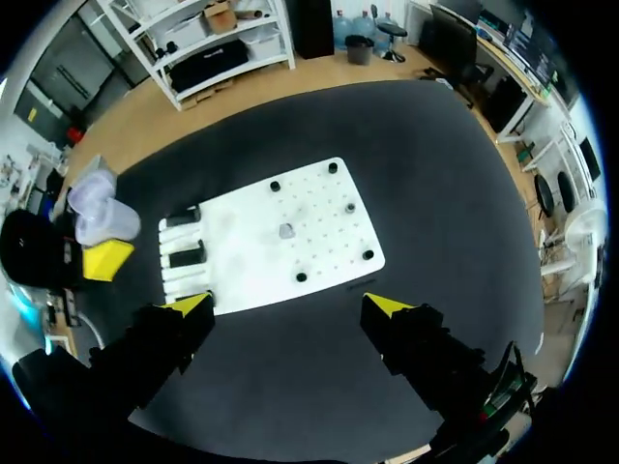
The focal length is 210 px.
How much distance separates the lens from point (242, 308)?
22.9 centimetres

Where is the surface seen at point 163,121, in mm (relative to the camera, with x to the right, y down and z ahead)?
(-1287, -1021, 1502)

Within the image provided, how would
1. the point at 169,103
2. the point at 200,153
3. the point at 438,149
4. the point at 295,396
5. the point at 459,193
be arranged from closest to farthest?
the point at 295,396 < the point at 459,193 < the point at 438,149 < the point at 200,153 < the point at 169,103

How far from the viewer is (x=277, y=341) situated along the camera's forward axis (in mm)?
218

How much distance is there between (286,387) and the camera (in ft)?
0.65

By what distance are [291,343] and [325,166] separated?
0.23m

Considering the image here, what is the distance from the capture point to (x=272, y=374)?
0.20 metres

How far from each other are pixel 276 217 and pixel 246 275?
0.08 m

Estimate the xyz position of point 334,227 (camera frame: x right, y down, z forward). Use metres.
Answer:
(0.046, 0.002, 0.244)

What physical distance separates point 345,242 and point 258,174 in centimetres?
15.5

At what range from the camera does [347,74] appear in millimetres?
1352

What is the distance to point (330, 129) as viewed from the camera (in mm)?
297

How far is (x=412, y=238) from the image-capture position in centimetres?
23.3

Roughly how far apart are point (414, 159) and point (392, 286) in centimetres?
19.2

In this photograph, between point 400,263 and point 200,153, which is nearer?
point 400,263

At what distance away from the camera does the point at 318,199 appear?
258mm

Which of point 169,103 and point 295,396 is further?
point 169,103

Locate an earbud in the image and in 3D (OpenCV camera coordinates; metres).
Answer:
(286, 229), at (-0.010, 0.004, 0.222)
